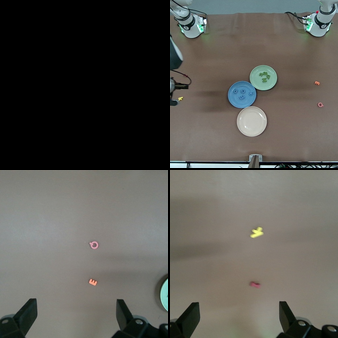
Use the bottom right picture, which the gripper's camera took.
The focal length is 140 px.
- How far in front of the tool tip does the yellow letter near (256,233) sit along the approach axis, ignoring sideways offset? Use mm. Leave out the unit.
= 227
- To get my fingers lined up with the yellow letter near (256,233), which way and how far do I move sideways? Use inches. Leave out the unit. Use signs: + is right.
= +1.4
